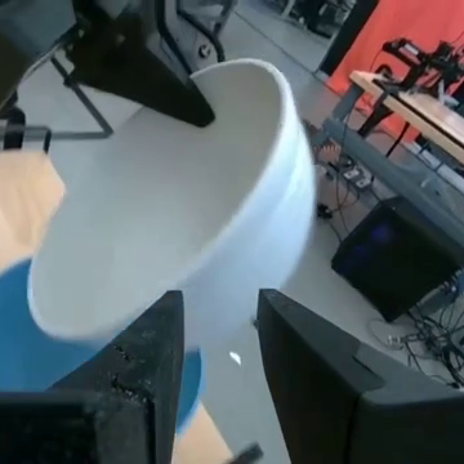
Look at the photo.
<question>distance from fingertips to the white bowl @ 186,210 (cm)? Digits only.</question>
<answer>13.1</answer>
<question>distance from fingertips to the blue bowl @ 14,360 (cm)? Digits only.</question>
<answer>20.7</answer>
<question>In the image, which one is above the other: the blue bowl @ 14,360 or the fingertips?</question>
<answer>the fingertips</answer>
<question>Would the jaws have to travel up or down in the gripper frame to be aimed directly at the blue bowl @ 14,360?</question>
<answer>down</answer>
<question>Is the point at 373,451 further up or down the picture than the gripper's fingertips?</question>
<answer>down</answer>
